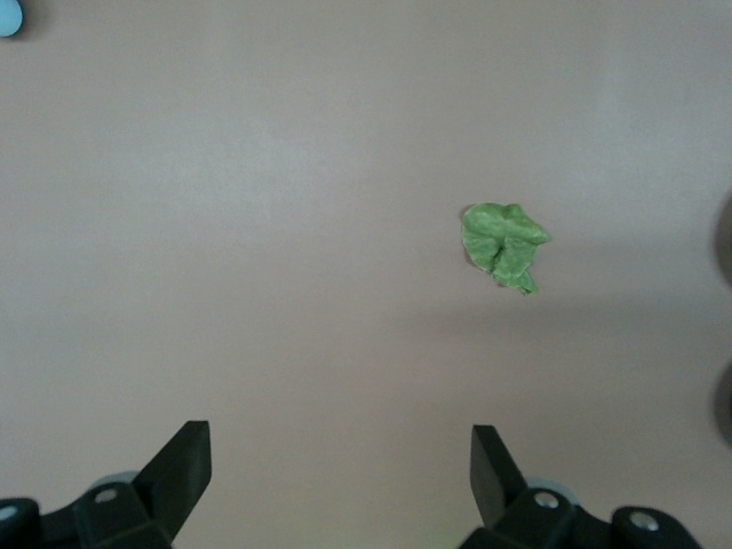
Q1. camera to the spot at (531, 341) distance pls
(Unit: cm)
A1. 62.8

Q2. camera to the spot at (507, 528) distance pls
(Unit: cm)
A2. 9.9

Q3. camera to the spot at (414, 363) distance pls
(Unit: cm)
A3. 63.9

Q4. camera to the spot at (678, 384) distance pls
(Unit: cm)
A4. 62.9

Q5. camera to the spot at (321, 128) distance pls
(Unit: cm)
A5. 59.4

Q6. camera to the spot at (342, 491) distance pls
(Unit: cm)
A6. 67.4

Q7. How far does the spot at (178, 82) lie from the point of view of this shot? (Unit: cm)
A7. 59.2

